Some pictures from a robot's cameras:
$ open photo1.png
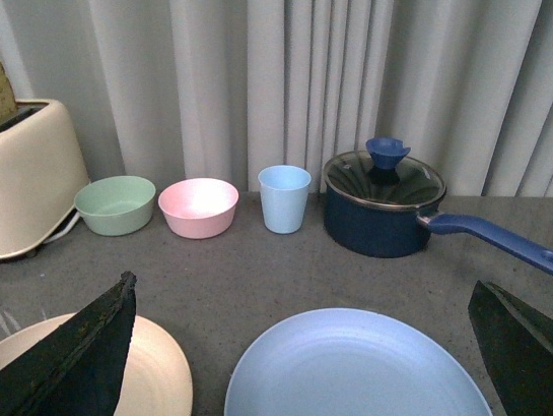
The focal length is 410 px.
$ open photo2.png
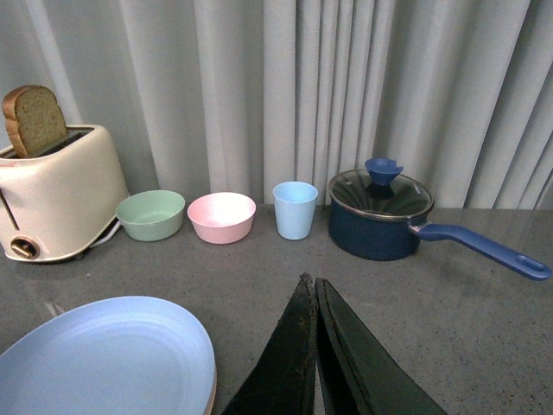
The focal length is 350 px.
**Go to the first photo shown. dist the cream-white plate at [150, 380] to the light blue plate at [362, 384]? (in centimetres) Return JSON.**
{"estimate_cm": 20.1}

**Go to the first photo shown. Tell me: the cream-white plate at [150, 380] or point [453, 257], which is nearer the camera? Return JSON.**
{"estimate": "cream-white plate at [150, 380]"}

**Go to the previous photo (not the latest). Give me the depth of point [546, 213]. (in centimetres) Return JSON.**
{"estimate_cm": 68.2}

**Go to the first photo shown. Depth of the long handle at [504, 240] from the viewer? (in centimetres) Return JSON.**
{"estimate_cm": 44.9}

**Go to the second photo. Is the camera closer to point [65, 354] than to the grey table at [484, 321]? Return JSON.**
{"estimate": true}

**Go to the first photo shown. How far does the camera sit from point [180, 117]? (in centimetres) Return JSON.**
{"estimate_cm": 64.0}

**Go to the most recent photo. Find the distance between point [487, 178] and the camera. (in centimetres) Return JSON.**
{"estimate_cm": 68.0}

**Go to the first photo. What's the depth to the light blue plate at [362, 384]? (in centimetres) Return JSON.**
{"estimate_cm": 38.8}

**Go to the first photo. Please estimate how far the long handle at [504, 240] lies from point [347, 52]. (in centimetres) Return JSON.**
{"estimate_cm": 32.8}

